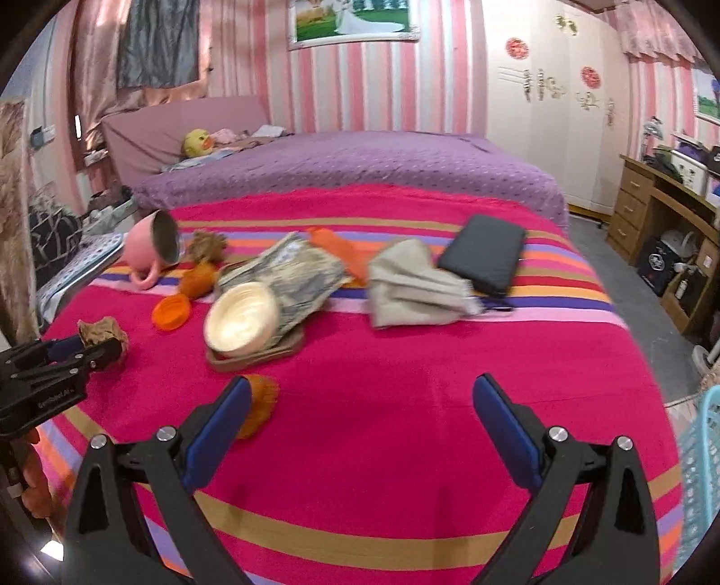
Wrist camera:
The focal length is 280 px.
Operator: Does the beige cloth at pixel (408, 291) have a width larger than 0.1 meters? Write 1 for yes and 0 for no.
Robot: 0
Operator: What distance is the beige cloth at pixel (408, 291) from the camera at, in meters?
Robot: 0.211 meters
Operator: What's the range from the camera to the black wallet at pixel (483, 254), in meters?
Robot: 0.266 meters
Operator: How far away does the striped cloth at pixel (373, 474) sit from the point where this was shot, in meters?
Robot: 0.124 meters
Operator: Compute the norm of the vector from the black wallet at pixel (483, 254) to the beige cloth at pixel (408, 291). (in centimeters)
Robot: 11.3 centimeters
